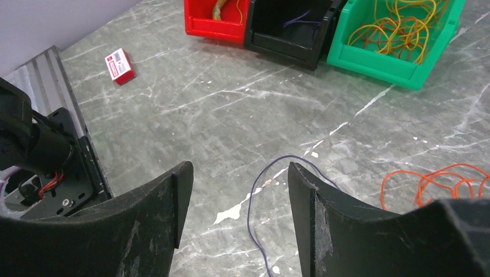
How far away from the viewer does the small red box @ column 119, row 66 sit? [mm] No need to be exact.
Roughly 447 millimeters.
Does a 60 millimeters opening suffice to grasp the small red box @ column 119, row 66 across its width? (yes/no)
Yes
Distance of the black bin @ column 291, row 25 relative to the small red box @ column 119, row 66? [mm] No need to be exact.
311 millimeters
